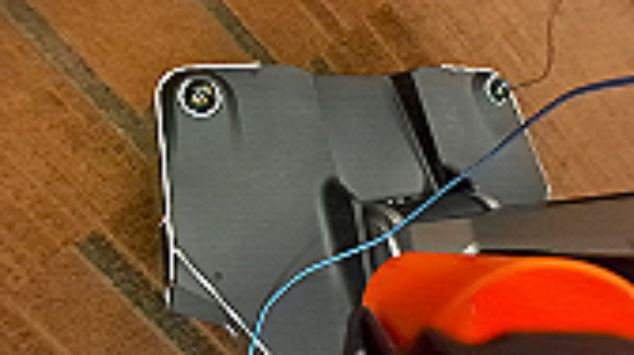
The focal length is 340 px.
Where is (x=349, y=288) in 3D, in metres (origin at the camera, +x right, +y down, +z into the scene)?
(0.040, 0.139, 0.427)

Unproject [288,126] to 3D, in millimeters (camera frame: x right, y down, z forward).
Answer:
(-40, -71, 479)

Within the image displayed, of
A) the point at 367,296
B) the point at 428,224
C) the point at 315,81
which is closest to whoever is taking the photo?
the point at 367,296

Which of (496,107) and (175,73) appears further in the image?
(496,107)

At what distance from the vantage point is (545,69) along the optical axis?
1.178 metres

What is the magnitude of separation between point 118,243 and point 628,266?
713mm

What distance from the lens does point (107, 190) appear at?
0.647 m

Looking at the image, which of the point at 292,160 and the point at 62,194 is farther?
the point at 62,194

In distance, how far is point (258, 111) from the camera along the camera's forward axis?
1.550ft

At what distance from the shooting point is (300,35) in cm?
86.2

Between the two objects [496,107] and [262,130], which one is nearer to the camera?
[262,130]

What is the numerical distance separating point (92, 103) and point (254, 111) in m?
0.405

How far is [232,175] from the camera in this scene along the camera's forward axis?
44.2 centimetres

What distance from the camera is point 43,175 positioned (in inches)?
24.30

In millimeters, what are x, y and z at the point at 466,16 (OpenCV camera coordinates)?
(473, -511, 1088)

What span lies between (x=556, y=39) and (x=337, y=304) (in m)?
1.321

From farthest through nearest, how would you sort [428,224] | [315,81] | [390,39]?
[390,39]
[315,81]
[428,224]

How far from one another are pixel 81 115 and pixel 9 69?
0.142 m

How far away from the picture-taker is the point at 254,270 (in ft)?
1.365

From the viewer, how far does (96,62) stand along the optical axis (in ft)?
2.234

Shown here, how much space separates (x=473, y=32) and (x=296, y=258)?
1011 millimetres

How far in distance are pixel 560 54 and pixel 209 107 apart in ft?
4.308

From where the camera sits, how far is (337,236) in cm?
44.5
